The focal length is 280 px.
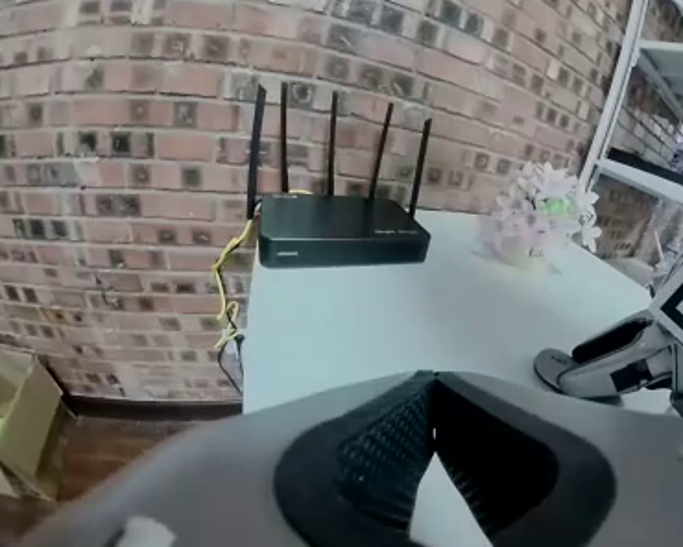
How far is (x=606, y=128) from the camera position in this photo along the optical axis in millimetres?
524

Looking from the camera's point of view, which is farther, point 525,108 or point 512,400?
point 525,108

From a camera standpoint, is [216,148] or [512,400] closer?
[512,400]

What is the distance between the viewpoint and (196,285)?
0.673m

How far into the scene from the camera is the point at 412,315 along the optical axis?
0.328m

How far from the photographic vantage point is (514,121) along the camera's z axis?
0.552 meters

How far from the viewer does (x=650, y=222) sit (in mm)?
922

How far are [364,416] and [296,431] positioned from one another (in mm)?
19

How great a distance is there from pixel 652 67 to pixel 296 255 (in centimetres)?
126.1

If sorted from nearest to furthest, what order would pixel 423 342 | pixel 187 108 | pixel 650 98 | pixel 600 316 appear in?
pixel 423 342 → pixel 600 316 → pixel 187 108 → pixel 650 98

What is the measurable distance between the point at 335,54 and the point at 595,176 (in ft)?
2.807

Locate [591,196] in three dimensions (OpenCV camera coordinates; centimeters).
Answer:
(42.5, -12.6, 34.2)

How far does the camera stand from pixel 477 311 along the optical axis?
340 mm

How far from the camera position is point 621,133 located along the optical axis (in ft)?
1.974

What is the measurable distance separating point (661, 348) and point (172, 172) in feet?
2.437

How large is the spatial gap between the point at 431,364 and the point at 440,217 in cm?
44.8

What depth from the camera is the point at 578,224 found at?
0.351 m

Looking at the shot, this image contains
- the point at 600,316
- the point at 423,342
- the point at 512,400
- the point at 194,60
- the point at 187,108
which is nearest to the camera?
the point at 512,400

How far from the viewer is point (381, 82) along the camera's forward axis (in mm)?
481

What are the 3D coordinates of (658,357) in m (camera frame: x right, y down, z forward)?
(0.227, 0.077, 0.122)

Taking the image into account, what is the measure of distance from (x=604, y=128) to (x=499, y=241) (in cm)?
65.9

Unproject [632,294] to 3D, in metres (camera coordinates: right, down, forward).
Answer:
(0.608, 0.072, 0.393)

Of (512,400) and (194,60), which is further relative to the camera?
(194,60)
